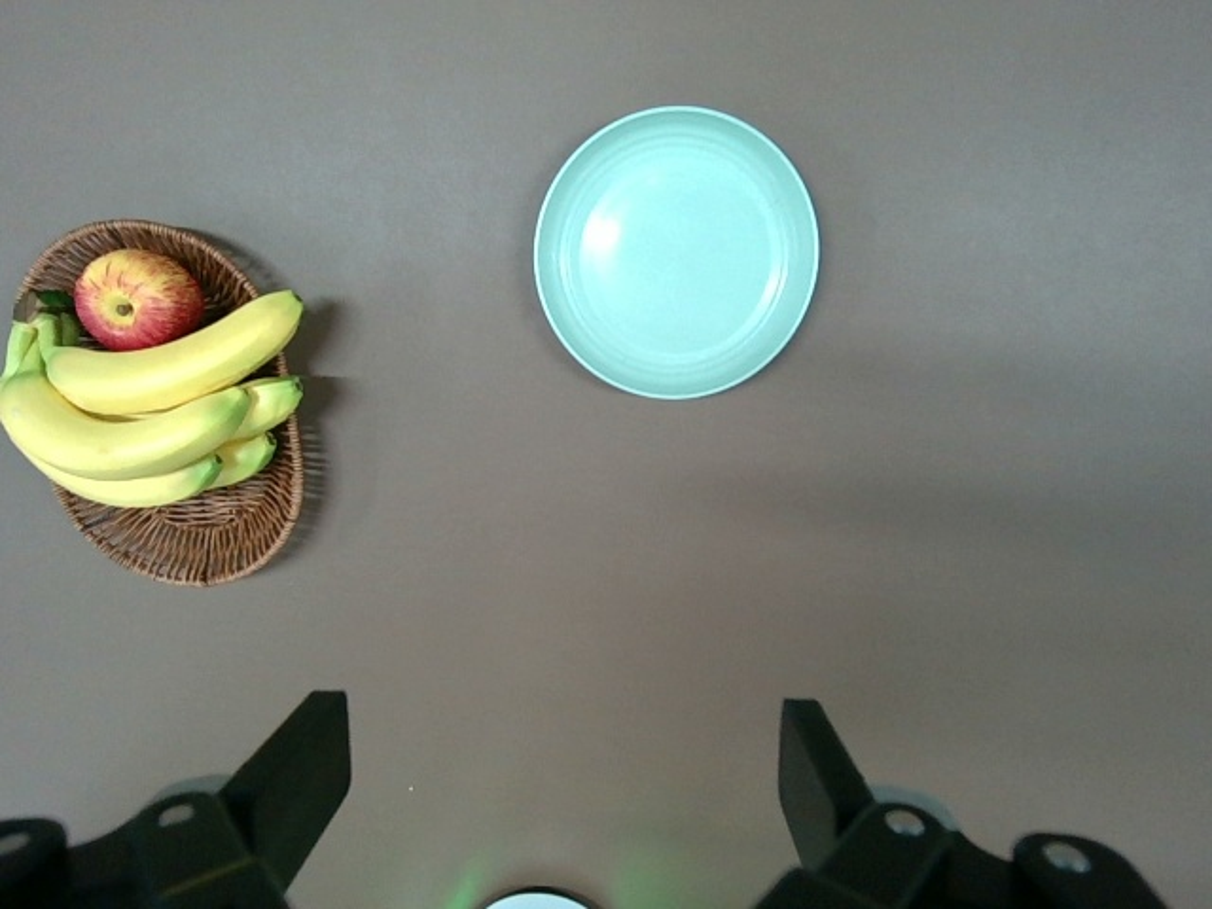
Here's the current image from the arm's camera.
Question: Can the hand, opened 30 centimeters, get around the plate at 675,235? Answer in JSON.
Answer: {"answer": true}

Question: Checking: how far is the plate at 675,235 from my camera right now? Measure in centimeters. Answer in JSON.
Answer: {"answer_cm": 52.6}

Question: Give me the depth of the brown wicker basket. Measure in centimeters. Answer in JSON.
Answer: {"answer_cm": 59.7}

